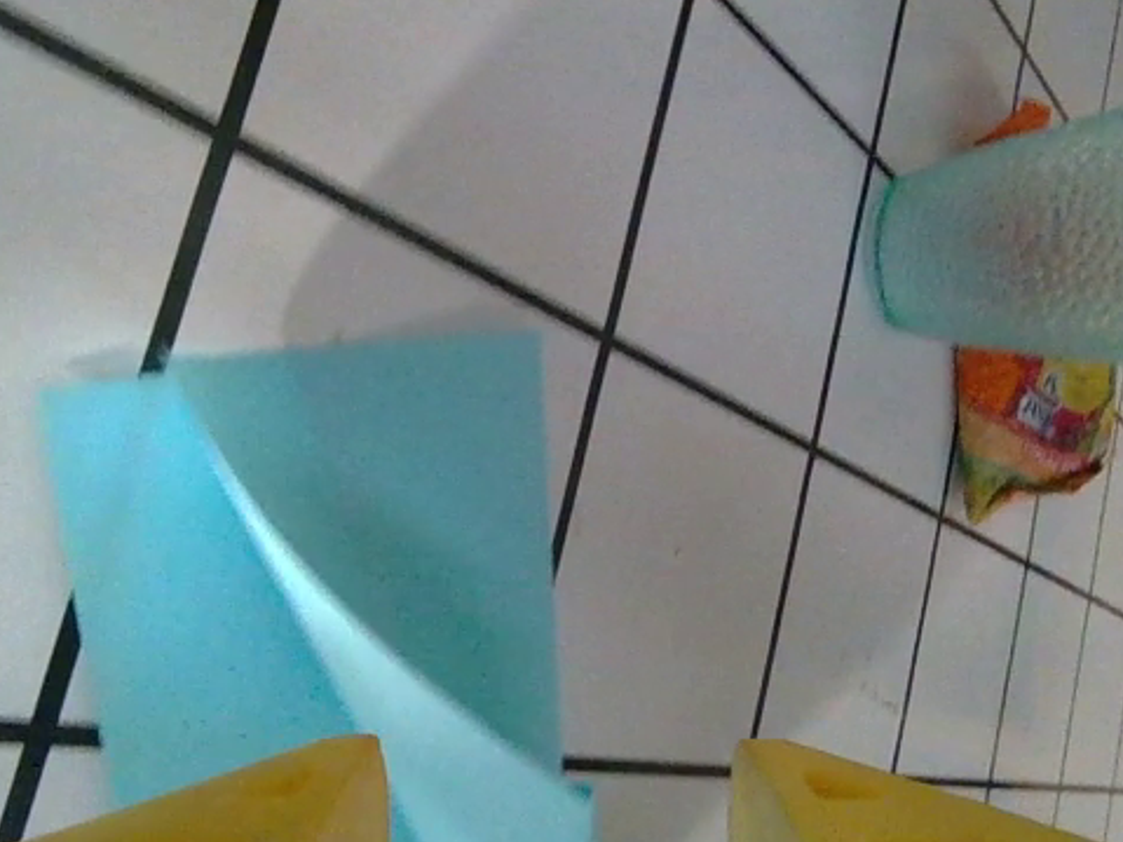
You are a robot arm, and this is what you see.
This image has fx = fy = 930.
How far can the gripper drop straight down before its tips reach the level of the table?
Roughly 8.8 cm
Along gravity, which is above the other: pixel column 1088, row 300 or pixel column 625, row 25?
Pixel column 1088, row 300
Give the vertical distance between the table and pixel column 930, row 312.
Roughly 1.9 cm
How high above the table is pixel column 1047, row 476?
Roughly 2.4 cm
